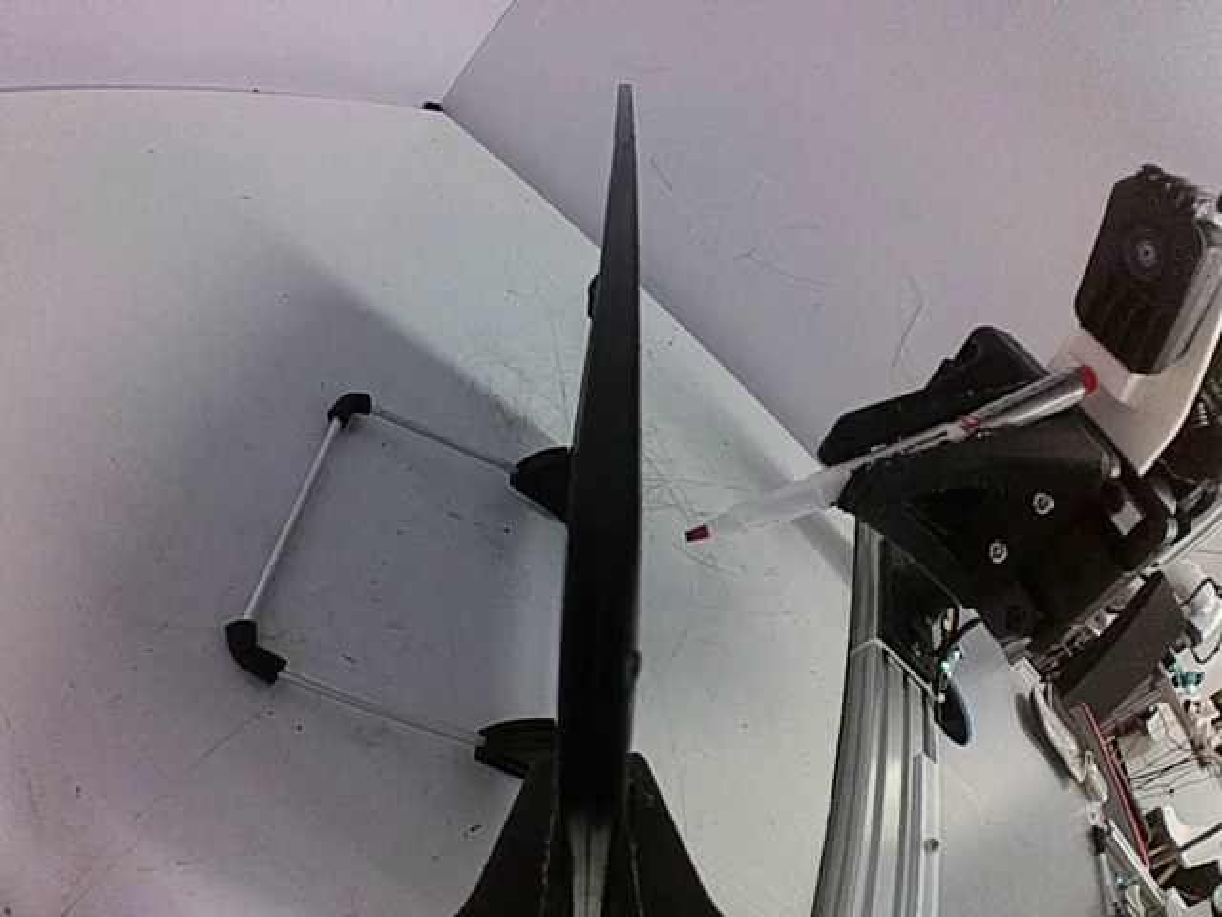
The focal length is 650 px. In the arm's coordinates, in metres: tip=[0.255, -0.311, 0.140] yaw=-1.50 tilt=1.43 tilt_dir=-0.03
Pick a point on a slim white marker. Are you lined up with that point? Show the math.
Slim white marker: pixel (802, 499)
Spot straight below the gripper: (333, 902)
Offset right in the image ≈ 0.042 m
Offset up in the image ≈ 0.071 m
Image right, in the arm's axes = (cos(yaw), sin(yaw)) = (cos(-1.50), sin(-1.50)) = (0.071, -0.997)
Image up, in the arm's axes = (-sin(yaw), cos(yaw)) = (0.997, 0.071)
Move = offset right × image right + offset up × image up = 0.042 × (0.071, -0.997) + 0.071 × (0.997, 0.071) = (0.074, -0.037) m
Goal = tip + move = (0.255, -0.311) + (0.074, -0.037) = (0.329, -0.348) m
Distance to move = √(0.074² + (-0.037)²) = 0.083 m
Lined up (within 0.02 m)? 0.083 ≥ 0.02, so no
